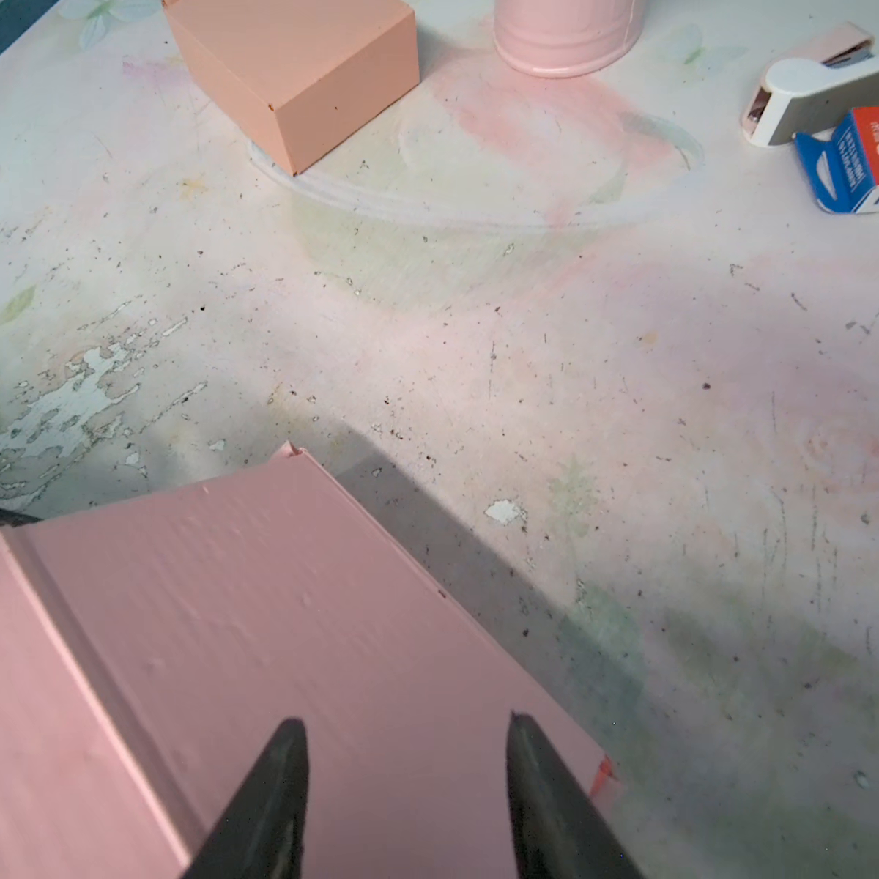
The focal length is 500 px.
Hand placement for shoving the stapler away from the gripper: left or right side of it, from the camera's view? left
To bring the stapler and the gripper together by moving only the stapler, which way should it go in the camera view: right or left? left
